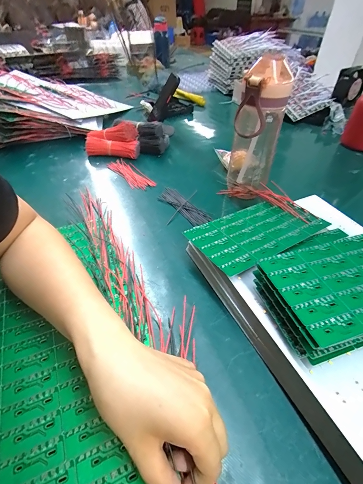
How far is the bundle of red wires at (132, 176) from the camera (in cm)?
54.7
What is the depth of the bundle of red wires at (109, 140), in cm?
60.0
